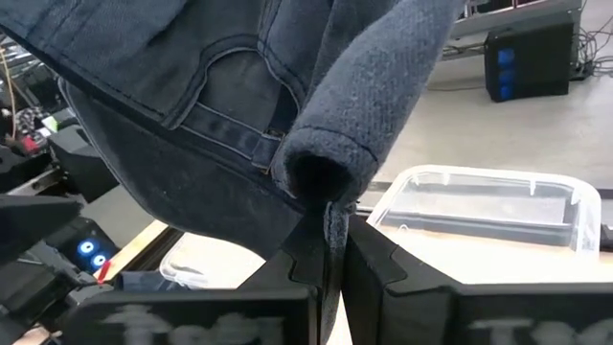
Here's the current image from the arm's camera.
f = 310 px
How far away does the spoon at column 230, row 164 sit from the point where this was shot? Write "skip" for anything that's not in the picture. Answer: skip
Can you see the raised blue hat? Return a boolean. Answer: true
